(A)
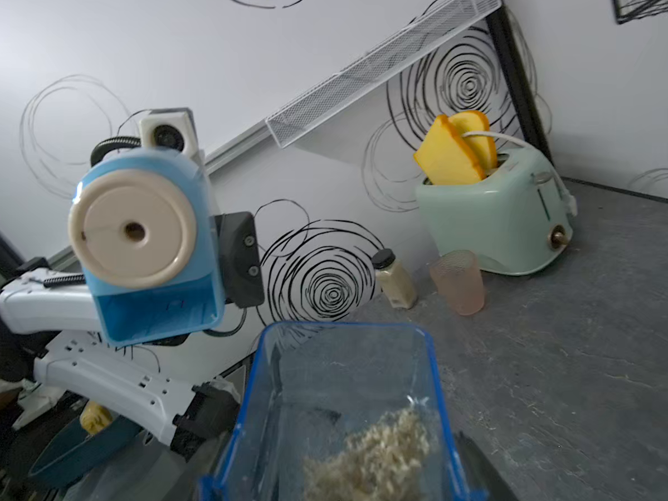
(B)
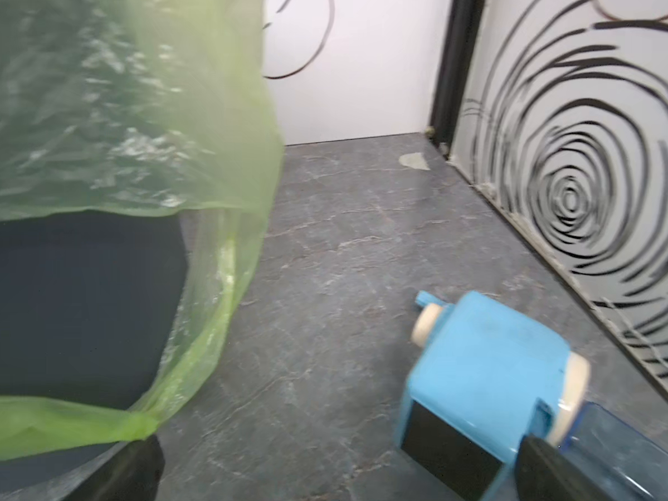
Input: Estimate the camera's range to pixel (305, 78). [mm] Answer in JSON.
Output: {"result_mm": 442}
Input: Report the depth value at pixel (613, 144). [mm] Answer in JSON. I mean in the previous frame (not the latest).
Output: {"result_mm": 646}
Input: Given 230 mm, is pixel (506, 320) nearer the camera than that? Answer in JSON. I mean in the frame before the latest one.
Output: {"result": false}
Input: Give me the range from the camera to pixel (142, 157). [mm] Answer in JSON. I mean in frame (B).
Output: {"result_mm": 110}
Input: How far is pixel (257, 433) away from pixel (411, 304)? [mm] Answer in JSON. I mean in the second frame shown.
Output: {"result_mm": 130}
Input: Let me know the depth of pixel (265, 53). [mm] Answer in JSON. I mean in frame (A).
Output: {"result_mm": 684}
